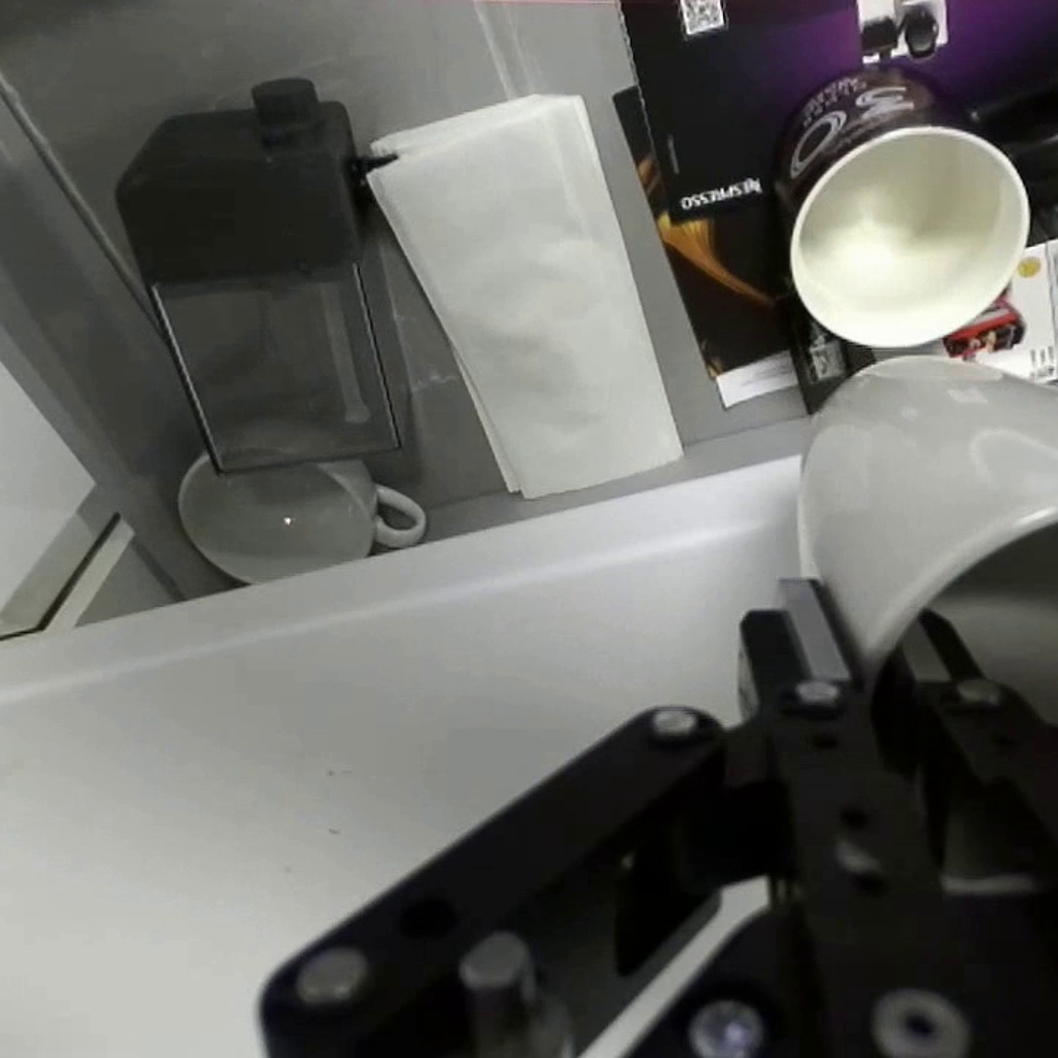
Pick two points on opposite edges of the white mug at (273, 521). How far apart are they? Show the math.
Physical size: about 12.4 cm
Opposite edges: (183, 518), (425, 527)
Size in the image = sqrt((425 - 183)^2 + (527 - 518)^2) = 242 px
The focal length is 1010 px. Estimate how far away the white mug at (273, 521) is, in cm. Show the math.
Distance from the camera = focal length * physical size / size in the image = 1010 * 12.4 / 242 = 51.8 cm
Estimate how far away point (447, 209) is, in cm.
44.4
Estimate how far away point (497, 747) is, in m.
0.409
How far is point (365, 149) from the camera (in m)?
0.456
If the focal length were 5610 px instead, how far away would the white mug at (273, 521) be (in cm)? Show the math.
Distance from the camera = focal length * physical size / size in the image = 5610 * 12.4 / 242 = 287.5 cm
